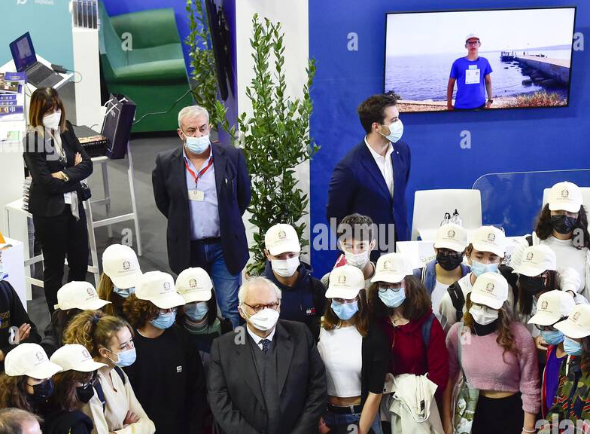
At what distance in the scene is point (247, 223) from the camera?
8093mm

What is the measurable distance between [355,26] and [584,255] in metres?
2.51

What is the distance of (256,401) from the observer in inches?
214

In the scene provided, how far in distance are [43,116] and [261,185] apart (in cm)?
138

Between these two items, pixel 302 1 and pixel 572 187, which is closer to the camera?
pixel 572 187

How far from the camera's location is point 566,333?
5.27m

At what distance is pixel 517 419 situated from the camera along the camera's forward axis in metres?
5.69

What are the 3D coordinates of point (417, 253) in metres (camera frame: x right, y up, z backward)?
(0.67, -0.20, -6.80)

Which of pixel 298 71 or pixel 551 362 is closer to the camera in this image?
pixel 551 362

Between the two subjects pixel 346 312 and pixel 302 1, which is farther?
pixel 302 1

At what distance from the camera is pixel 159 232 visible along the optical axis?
949 centimetres

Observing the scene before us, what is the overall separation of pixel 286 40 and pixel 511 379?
10.2ft

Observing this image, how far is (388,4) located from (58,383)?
3.77 meters

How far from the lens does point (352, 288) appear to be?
5552 mm

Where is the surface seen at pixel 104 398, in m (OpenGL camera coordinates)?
(-0.82, -0.78, -5.34)

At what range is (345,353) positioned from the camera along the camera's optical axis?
5.57m

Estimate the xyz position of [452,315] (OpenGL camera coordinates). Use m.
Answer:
(0.76, -0.47, -5.92)

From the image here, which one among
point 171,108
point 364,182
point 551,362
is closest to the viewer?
point 551,362

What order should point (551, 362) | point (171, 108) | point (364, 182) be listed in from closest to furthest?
point (551, 362), point (364, 182), point (171, 108)

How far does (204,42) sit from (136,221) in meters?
1.77

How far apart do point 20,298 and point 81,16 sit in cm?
493

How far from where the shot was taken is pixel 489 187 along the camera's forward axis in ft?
24.2

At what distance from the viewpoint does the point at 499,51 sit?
316 inches
